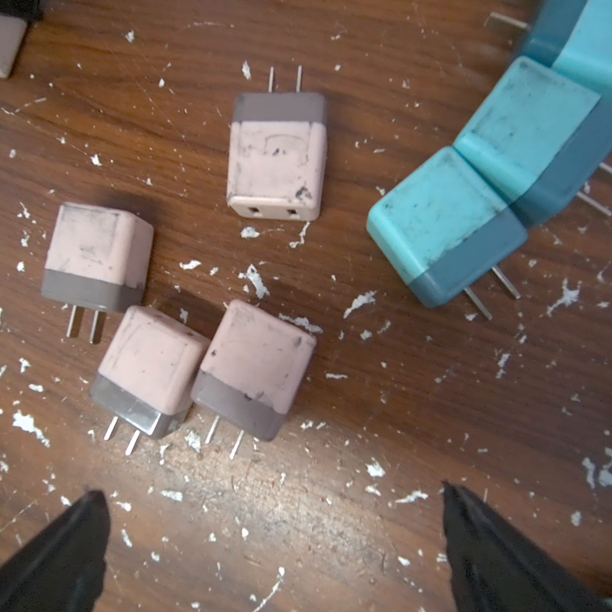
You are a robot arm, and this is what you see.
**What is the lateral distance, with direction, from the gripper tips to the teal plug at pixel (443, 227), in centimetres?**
6.9cm to the right

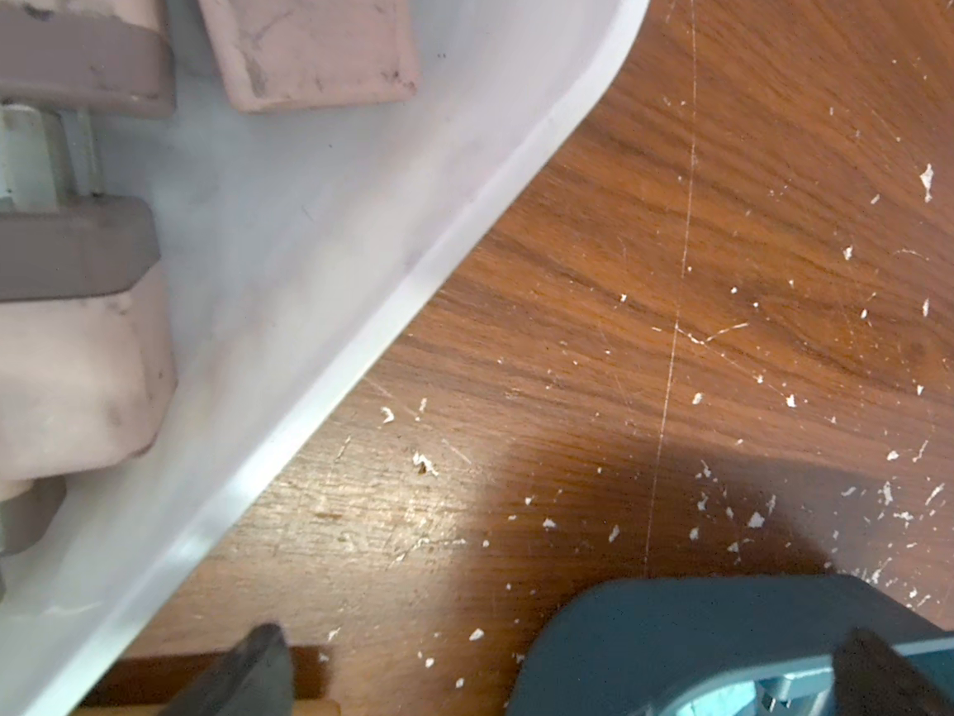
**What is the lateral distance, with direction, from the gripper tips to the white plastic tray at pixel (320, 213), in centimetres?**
6.0cm to the left

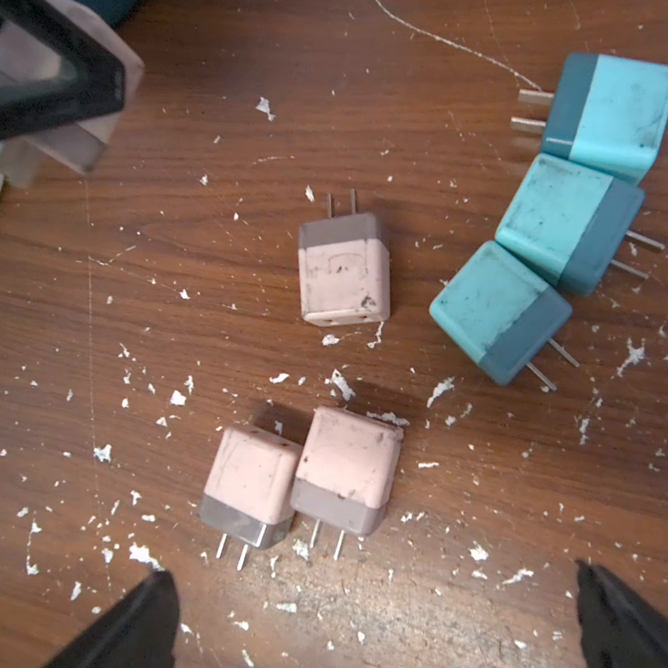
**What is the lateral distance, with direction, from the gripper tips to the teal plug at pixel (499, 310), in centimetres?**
5.7cm to the right

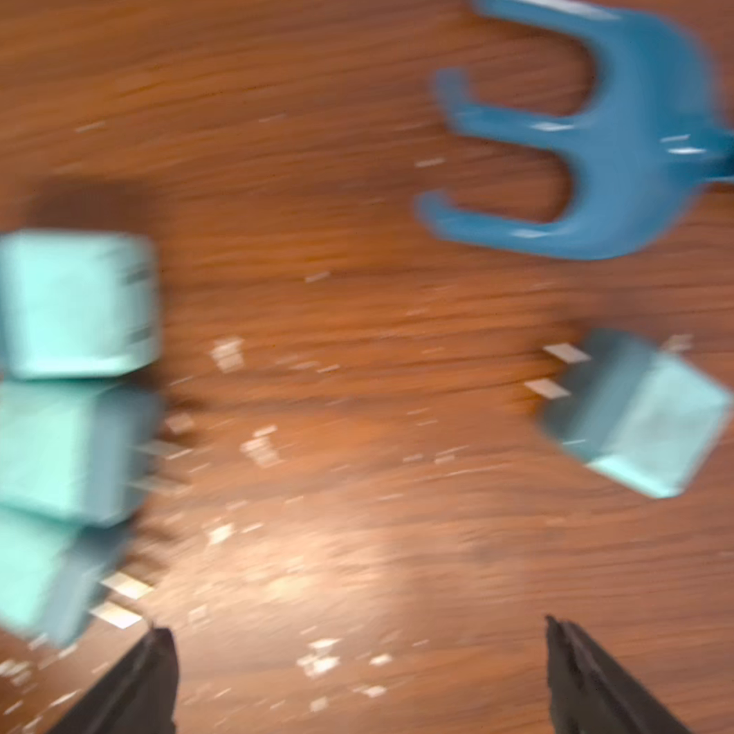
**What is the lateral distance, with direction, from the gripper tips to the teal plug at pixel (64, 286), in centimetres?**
8.7cm to the left

